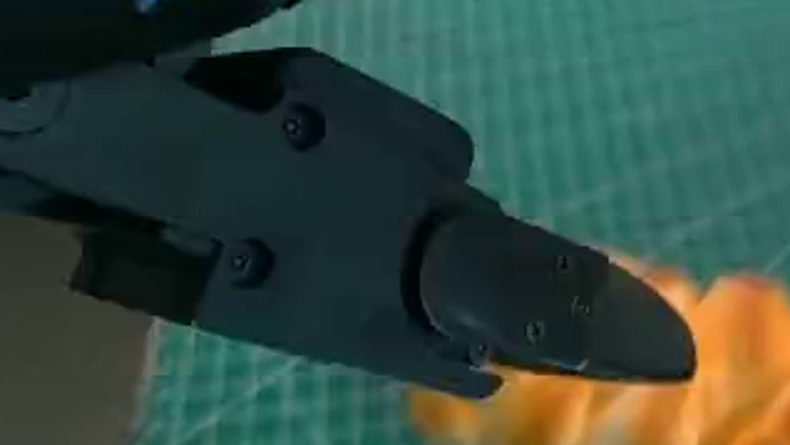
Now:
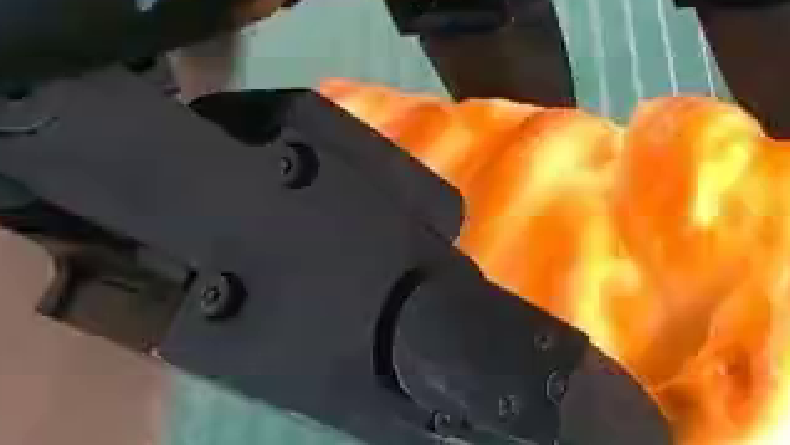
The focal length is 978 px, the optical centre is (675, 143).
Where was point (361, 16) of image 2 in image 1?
hidden
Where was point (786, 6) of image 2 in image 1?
moved
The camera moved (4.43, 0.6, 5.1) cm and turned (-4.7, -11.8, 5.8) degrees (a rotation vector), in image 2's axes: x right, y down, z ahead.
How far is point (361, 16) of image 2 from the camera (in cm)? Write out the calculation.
In image 1: hidden, so can't triangulate
Depth by eye: about 32.3 cm
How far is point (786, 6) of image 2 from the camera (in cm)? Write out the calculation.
In image 1: it moved, so can't triangulate
Depth by eye: about 14.8 cm
